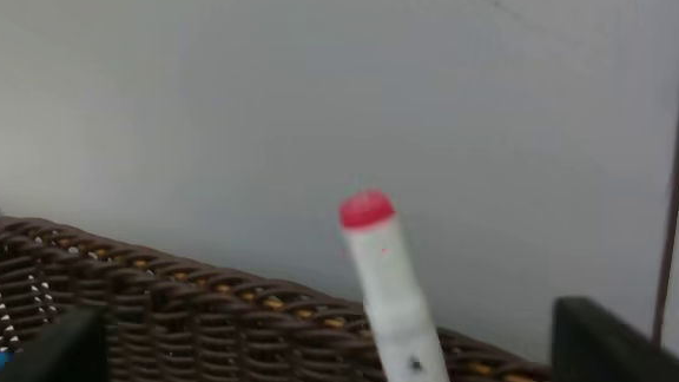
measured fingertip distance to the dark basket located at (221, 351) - 8.4 in
